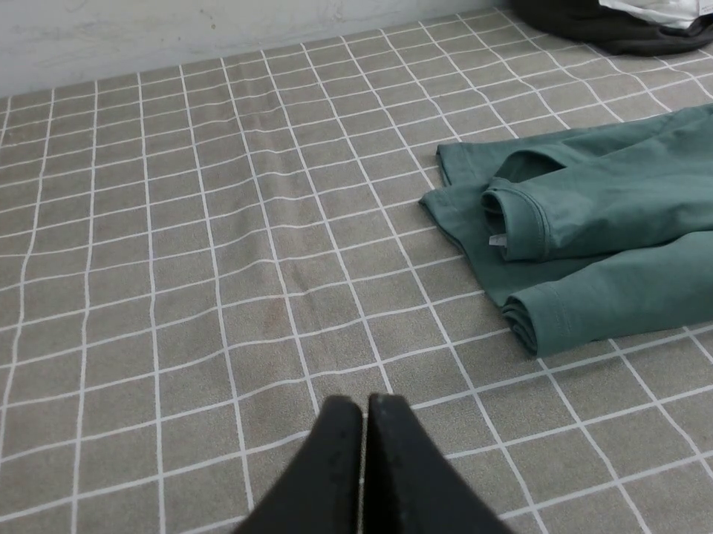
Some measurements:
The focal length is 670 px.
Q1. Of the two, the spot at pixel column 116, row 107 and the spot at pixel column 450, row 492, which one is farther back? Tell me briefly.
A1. The spot at pixel column 116, row 107, by depth.

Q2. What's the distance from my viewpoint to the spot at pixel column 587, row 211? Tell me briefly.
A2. Close to 0.457 meters.

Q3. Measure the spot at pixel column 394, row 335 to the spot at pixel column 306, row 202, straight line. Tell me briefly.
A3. Roughly 0.165 meters in a straight line.

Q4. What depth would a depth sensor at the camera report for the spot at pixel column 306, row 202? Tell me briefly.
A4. 0.552 meters.

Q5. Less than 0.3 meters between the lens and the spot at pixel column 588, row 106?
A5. No.

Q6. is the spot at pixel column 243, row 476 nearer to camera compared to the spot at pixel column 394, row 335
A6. Yes.

